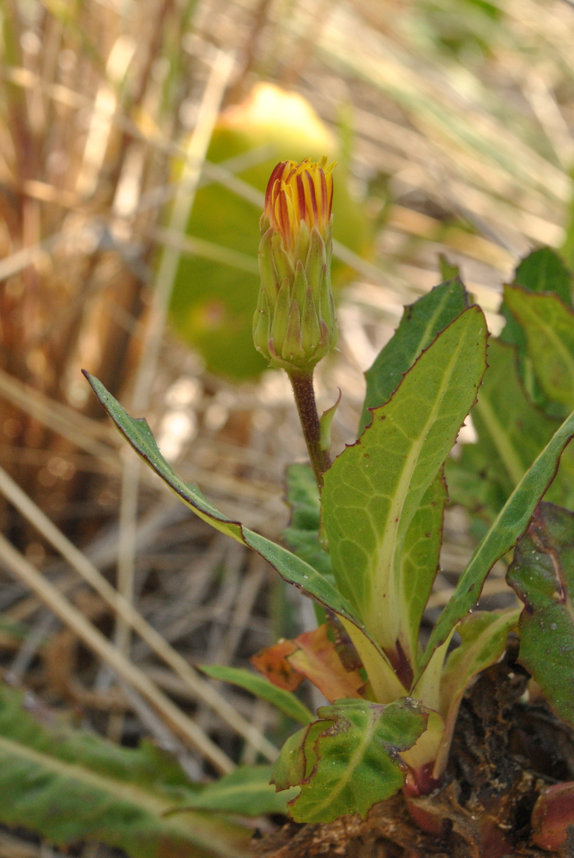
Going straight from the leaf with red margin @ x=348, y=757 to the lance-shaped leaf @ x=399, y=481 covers 2.8 cm.
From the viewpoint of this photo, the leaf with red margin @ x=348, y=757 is 11.5 cm away.
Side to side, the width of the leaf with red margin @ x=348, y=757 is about 1.1 cm.
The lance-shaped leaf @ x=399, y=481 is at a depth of 12.0 cm.
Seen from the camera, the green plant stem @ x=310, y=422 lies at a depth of 12.1 cm.
